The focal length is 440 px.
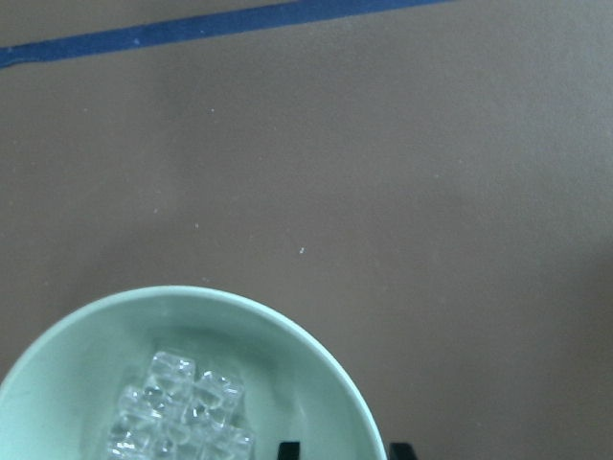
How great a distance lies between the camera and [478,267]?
0.619 ft

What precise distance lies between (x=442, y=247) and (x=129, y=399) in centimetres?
14.5

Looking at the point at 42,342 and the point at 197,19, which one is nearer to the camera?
the point at 42,342

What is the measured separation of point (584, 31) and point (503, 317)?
0.126 meters

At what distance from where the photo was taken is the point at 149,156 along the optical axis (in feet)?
0.650

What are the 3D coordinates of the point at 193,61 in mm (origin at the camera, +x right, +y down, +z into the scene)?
(-51, -74, 197)

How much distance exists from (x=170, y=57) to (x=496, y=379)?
0.655 ft

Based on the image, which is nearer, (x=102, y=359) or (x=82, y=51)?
(x=102, y=359)

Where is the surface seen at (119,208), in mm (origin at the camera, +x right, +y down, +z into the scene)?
(-85, -9, 199)

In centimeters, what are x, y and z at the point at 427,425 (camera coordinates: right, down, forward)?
(5.1, 8.4, 19.0)

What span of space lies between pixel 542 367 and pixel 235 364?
130 millimetres

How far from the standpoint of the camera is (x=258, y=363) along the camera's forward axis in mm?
188

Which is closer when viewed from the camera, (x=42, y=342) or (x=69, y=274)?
(x=42, y=342)

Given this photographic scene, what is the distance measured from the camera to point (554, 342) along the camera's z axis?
187mm

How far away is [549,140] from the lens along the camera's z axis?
0.187 meters

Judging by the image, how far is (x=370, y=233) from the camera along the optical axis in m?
0.192

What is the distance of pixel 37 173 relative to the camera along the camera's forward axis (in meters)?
0.202

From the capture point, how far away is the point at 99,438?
0.594 feet

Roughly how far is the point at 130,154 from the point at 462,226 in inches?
5.87

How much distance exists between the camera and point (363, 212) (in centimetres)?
19.2

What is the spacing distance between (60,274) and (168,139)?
0.258 ft
